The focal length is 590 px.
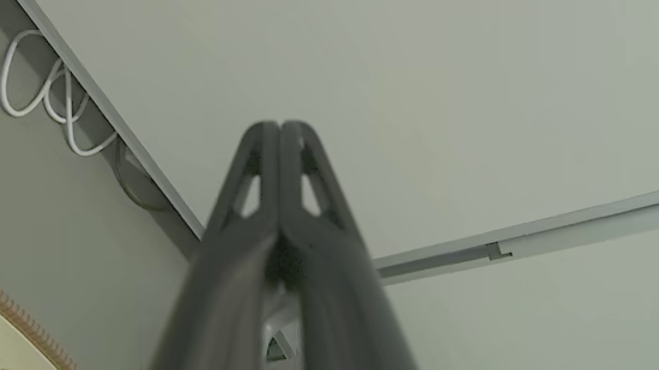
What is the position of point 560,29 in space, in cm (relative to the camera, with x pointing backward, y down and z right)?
(-67.2, -18.0, 26.6)

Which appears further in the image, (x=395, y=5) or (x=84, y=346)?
(x=84, y=346)

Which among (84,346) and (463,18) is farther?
(84,346)

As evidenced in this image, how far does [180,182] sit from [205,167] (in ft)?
0.171

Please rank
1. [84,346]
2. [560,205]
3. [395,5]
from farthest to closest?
1. [560,205]
2. [84,346]
3. [395,5]

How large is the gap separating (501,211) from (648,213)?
0.701ft

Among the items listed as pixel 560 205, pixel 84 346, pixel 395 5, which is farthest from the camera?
pixel 560 205

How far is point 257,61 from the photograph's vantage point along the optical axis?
0.707 meters

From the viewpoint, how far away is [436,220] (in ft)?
2.922

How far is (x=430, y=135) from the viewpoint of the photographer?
78.2cm

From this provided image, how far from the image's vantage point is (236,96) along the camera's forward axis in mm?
744

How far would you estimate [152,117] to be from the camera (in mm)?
772

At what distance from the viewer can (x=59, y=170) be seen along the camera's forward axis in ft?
2.470

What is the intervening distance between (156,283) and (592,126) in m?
0.654

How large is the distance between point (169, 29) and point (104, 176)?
0.273m

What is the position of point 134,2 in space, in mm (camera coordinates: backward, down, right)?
(-655, -214, -230)

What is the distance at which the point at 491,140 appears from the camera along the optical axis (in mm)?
786

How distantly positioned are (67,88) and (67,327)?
31.4cm

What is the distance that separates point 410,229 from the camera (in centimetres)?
90.6

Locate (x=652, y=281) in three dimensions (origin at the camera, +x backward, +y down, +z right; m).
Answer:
(-0.962, 0.147, 0.500)

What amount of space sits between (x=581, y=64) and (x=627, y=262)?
1.245 ft

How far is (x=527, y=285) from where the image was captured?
982 millimetres
